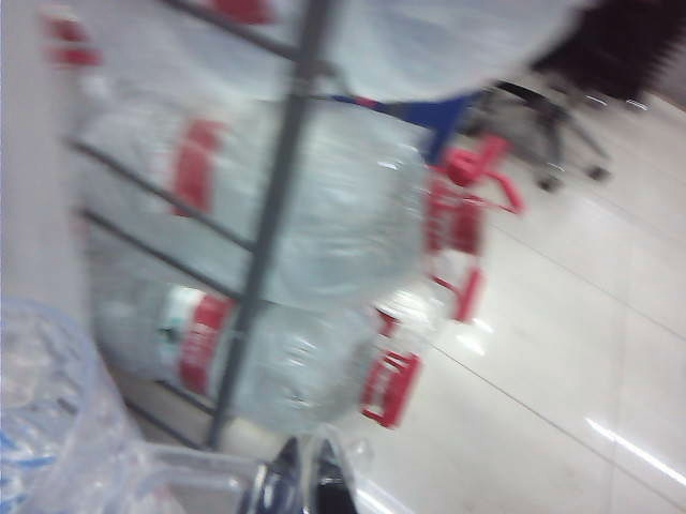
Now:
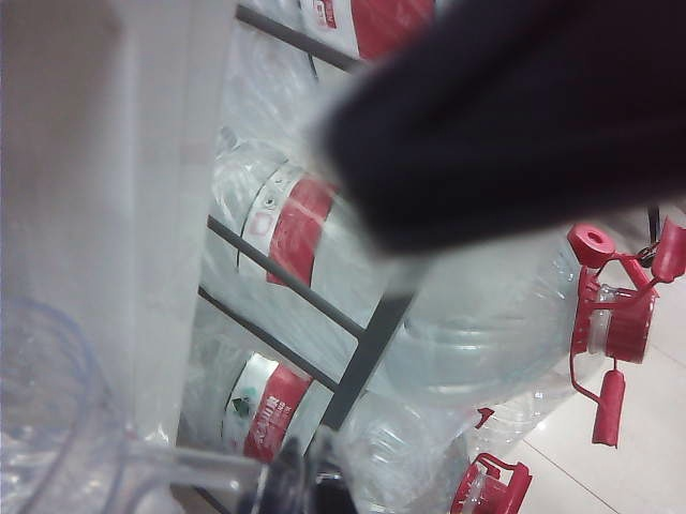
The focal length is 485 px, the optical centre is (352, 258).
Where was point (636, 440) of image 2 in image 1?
[533, 339]
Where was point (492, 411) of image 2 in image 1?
[395, 319]
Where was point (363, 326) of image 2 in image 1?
[256, 241]
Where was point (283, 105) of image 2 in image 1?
[161, 52]
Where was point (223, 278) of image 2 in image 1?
[134, 216]
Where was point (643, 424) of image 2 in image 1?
[540, 325]
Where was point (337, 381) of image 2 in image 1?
[245, 295]
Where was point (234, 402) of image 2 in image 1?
[163, 331]
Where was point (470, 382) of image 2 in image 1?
[351, 282]
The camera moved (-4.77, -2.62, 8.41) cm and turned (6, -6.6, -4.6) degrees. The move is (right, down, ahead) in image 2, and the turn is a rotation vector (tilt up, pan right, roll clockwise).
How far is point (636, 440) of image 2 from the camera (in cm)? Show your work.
Match in image 1: (533, 339)
Lens distortion: small
With the camera's turn undone = (533, 339) rotated by (-6, 6.6, 4.6) degrees = (596, 416)
Parallax in x = 596 − 636 = -40 px
Pixels from centre = 596 − 352 = 244 px
Depth = (focal length × move right − pixels from centre × move ahead) ÷ parallax = (485 × (-4.77) − 244 × 8.41) ÷ (-40) = (-2313.45 − 2052.04) ÷ (-40) = -4365.49 ÷ (-40) = 109.1 cm
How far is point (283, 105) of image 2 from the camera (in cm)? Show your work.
Match in image 1: (161, 52)
Lens distortion: small
With the camera's turn undone = (161, 52) rotated by (-6, 6.6, 4.6) degrees = (243, 104)
Parallax in x = 243 − 283 = -40 px
Pixels from centre = 243 − 352 = -109 px
Depth = (focal length × move right − pixels from centre × move ahead) ÷ parallax = (485 × (-4.77) − (-109) × 8.41) ÷ (-40) = (-2313.45 − (-916.69)) ÷ (-40) = -1396.76 ÷ (-40) = 34.9 cm
